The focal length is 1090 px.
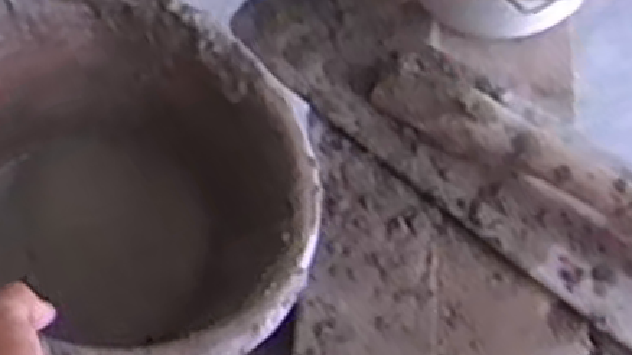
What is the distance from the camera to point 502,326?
2.920 feet

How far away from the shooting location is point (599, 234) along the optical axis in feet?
2.914

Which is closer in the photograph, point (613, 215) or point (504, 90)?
point (613, 215)

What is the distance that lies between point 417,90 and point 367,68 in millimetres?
60

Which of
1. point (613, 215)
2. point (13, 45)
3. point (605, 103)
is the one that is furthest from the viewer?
point (605, 103)

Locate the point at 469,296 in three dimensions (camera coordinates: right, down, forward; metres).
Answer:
(0.123, 0.096, 0.891)

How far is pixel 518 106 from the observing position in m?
0.933

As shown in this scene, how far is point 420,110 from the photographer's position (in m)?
0.908

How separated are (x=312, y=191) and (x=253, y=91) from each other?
0.248 feet

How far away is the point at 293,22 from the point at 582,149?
0.266 m

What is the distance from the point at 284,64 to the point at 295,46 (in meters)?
0.019

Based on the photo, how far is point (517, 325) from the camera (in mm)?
891

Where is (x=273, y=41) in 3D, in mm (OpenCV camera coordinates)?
(-37, -118, 940)

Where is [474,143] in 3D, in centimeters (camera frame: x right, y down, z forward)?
(12.5, -2.7, 88.1)

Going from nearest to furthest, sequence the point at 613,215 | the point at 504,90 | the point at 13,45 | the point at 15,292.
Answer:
the point at 15,292 < the point at 13,45 < the point at 613,215 < the point at 504,90

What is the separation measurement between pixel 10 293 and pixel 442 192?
459mm

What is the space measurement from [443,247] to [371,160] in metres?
0.093

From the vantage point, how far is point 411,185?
91.4 cm

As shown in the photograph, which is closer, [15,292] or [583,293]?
[15,292]

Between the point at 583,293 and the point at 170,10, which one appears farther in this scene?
the point at 583,293

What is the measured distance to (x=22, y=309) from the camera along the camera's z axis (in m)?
0.522

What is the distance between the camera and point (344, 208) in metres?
0.906

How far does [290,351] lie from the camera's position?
0.890 meters
